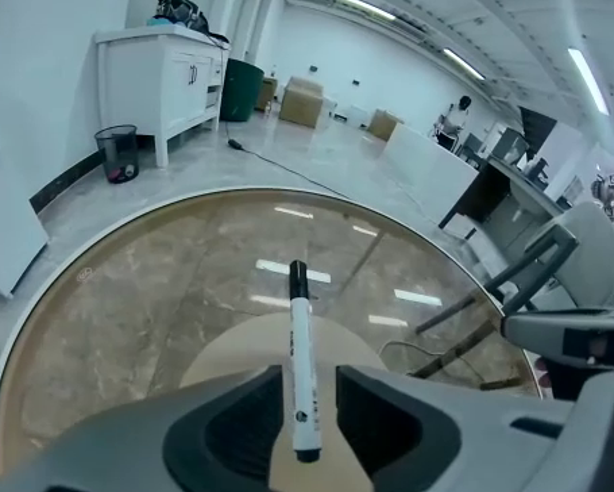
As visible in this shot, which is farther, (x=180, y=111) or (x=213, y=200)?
(x=180, y=111)

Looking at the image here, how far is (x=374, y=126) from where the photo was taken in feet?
15.62

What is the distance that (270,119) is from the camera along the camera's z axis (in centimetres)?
264.8

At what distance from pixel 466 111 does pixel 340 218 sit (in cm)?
431.8

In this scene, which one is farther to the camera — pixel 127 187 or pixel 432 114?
pixel 432 114

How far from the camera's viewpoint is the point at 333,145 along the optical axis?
252.8cm

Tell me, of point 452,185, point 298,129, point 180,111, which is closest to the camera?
point 180,111

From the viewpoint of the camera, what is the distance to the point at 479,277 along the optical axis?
128.0cm

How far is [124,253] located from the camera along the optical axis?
0.542 ft

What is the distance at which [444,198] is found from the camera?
233.3 cm

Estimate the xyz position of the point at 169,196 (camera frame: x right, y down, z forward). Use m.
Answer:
(-0.681, -0.259, 0.908)

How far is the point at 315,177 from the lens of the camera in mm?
1531

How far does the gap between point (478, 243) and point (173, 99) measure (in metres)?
2.69

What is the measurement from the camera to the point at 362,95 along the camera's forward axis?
15.062 ft

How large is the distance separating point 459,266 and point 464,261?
1442 mm

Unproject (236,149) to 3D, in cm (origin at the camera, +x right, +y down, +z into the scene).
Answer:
(-55.6, -78.0, 154.0)

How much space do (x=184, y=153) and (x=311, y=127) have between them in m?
2.22
